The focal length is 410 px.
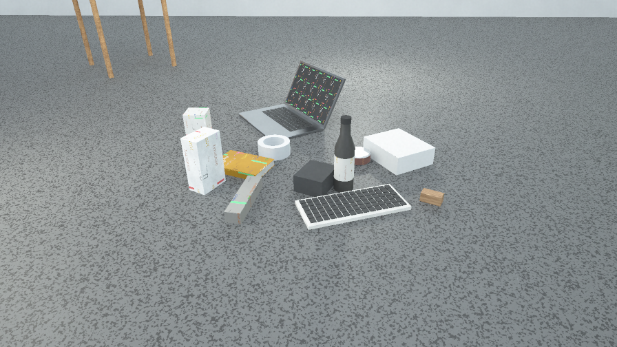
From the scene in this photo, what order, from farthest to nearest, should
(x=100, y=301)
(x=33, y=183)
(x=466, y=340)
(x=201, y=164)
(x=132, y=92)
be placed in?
(x=132, y=92)
(x=33, y=183)
(x=201, y=164)
(x=100, y=301)
(x=466, y=340)

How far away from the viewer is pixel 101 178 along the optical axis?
1312 millimetres

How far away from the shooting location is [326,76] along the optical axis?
1.67m

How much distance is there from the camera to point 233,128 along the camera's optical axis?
1664 millimetres

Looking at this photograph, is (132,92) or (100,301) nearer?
(100,301)

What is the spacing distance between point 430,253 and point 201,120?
791 mm

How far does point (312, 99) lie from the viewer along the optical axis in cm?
171.8

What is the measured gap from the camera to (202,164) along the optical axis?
46.34 inches

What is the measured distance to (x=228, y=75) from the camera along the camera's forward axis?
92.37 inches

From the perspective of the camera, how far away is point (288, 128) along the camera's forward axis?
1627 millimetres

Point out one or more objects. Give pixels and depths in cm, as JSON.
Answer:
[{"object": "bottle", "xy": [344, 158], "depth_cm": 116.7}, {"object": "box", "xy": [399, 151], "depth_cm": 132.6}]

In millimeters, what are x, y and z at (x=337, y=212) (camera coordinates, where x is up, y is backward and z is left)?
(-106, -1106, -78)

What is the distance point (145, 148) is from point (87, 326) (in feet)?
2.71

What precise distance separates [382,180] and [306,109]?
0.59 metres

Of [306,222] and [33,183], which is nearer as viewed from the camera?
[306,222]

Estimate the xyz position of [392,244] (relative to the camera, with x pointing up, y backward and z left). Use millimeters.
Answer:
(-177, -1012, -209)

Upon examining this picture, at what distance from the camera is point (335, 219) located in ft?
3.55

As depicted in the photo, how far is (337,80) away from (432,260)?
88.7 cm
